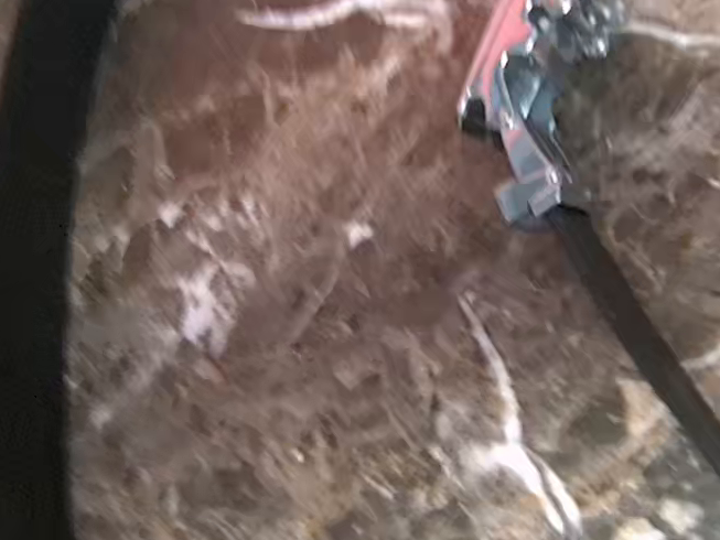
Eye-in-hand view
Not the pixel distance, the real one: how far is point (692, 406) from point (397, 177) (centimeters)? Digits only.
11.2

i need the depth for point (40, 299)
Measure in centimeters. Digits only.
29.7

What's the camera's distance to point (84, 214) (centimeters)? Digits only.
30.6

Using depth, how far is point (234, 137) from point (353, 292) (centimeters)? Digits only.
7.0

